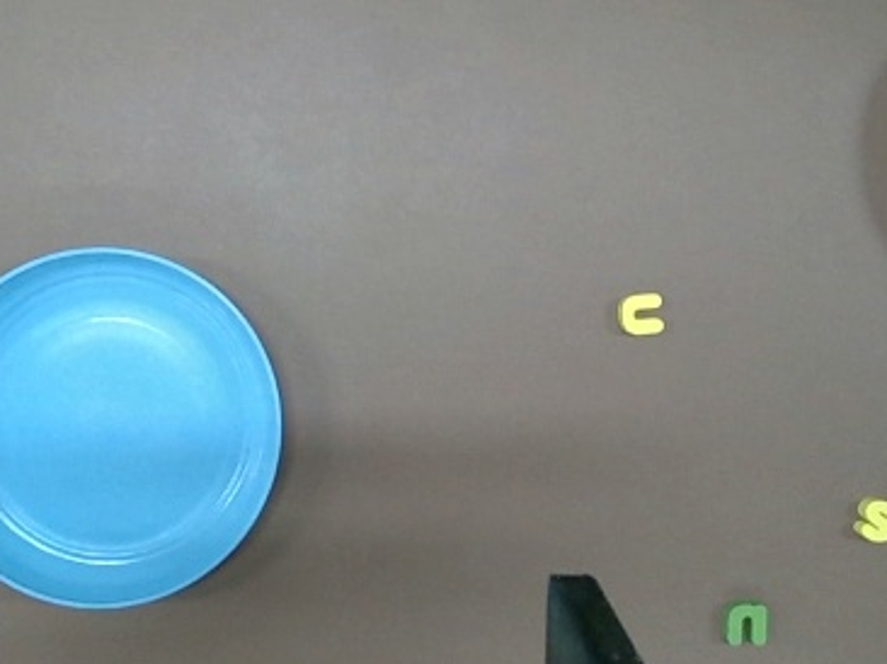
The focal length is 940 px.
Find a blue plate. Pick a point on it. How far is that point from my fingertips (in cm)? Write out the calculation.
Where the fingertips would meet: pixel (273, 595), depth ≈ 16.4 cm
Blue plate: pixel (100, 405), depth ≈ 53.2 cm
Forward = object depth - fingertip depth = 53.2 - 16.4 = 36.8 cm
Right of the fingertips ≈ -12.1 cm
Down from the fingertips ≈ 3.1 cm
Distance = √(forward² + right² + down²) = √(36.8² + (-12.1)² + 3.1²) = 38.9 cm
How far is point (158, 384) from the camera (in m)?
0.534
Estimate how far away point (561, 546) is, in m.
0.545
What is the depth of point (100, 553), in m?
0.526
